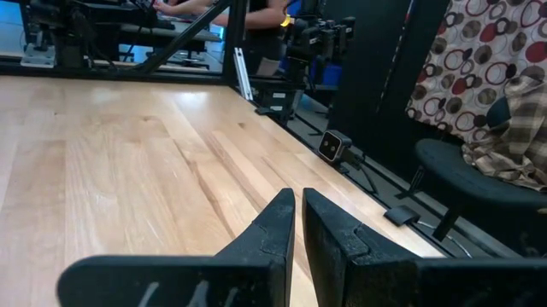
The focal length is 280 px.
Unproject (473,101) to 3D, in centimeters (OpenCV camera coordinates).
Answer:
(117.3, -32.5, 162.4)

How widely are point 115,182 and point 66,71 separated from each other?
0.42 meters

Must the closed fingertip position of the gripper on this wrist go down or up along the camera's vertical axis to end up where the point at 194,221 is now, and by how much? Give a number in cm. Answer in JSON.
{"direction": "down", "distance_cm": 4.8}

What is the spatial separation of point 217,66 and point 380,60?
6.375 ft

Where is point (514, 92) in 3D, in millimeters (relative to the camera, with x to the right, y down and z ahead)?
(1012, -272, 1159)

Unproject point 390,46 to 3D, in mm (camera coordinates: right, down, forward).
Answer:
(939, -908, 2261)

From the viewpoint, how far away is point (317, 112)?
3648mm

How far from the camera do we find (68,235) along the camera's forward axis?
23.8 cm

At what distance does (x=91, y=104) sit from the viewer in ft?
1.60

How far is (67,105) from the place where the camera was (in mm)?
462

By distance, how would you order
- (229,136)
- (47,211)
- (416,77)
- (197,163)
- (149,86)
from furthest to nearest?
(416,77), (149,86), (229,136), (197,163), (47,211)

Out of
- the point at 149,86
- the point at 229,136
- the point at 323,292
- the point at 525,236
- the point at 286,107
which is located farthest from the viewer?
the point at 525,236

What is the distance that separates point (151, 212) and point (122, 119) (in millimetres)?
246

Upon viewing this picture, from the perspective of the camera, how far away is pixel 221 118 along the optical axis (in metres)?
0.56

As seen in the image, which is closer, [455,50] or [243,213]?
[243,213]

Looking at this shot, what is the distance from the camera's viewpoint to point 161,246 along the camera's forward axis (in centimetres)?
24.9

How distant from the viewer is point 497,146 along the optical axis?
1.15 meters

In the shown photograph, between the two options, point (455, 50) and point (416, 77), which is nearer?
point (455, 50)

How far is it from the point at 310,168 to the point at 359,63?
2.44m

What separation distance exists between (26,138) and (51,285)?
24.7cm

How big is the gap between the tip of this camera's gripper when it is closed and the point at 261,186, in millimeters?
266

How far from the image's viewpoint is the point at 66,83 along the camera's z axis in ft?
1.80

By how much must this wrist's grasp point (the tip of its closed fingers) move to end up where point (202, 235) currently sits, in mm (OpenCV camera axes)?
(-83, 59, 163)

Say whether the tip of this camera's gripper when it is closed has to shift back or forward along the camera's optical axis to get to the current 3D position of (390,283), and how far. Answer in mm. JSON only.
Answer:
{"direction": "back", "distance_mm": 66}

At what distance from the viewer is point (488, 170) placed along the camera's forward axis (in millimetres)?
1086

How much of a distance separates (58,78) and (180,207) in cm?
48.5

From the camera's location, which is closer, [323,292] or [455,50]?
[323,292]
